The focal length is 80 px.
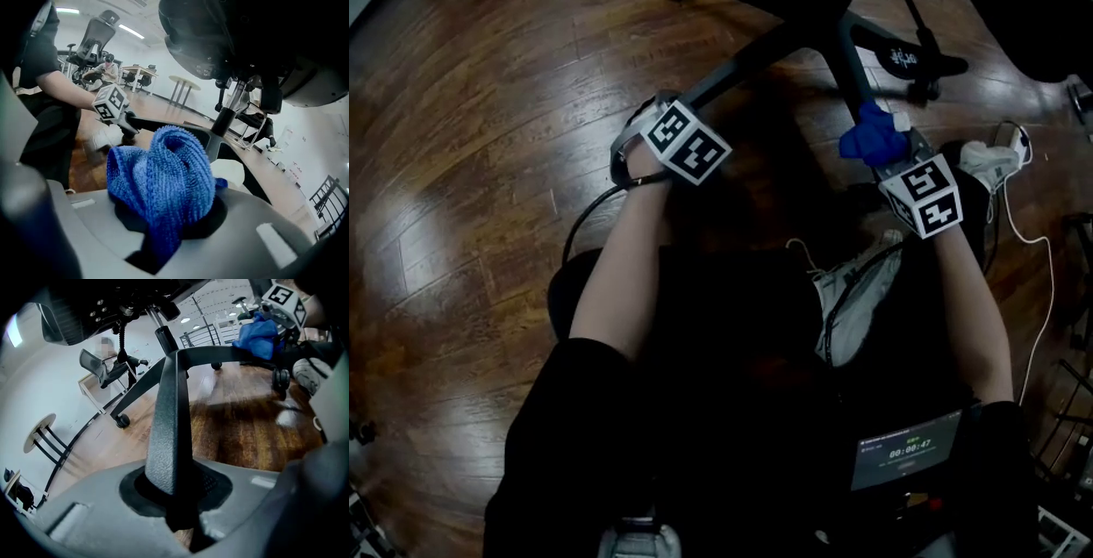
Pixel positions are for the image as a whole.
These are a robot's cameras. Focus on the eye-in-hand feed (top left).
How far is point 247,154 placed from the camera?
867 mm

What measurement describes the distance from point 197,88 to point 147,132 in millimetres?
2389

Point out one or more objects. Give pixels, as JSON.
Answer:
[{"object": "cloth", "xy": [164, 180]}]

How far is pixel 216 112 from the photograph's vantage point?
2322mm

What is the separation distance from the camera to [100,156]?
0.210 meters

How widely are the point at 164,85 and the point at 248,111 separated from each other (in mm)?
2741

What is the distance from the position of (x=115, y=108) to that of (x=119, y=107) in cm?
1.5

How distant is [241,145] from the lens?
3.414 feet

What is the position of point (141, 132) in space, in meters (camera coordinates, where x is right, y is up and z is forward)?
(-0.169, 0.030, 0.432)

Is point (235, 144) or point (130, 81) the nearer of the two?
point (235, 144)

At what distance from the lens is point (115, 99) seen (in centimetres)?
19.4

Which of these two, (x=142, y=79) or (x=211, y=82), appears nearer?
(x=211, y=82)

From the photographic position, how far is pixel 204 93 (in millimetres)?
2304

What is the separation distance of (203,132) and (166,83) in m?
3.132

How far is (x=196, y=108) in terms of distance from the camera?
2.539m

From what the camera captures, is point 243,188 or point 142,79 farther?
point 142,79

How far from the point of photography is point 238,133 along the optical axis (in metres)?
2.104

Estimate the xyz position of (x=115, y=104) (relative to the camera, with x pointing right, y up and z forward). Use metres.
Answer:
(-0.162, 0.095, 0.194)
